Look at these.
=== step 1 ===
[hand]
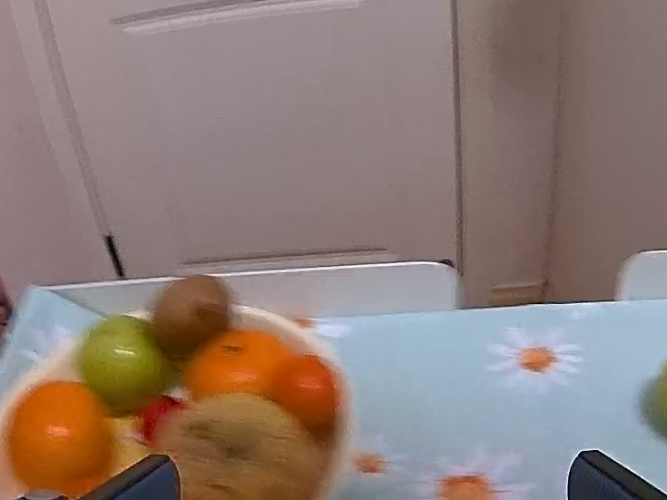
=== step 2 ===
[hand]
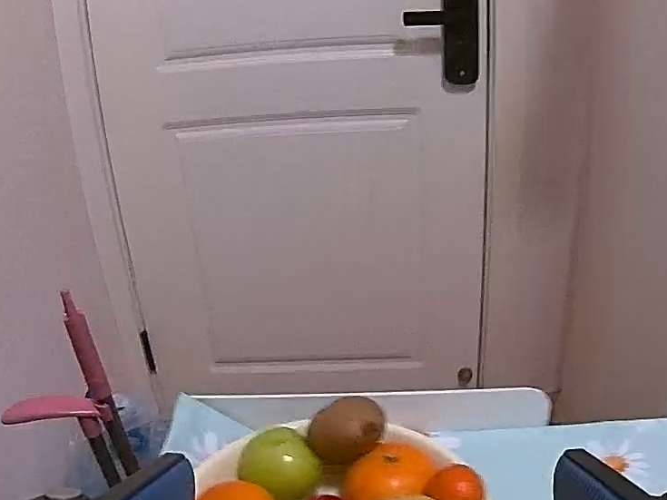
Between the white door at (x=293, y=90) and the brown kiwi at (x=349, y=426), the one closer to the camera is the brown kiwi.
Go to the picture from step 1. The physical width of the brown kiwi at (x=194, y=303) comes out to five centimetres.
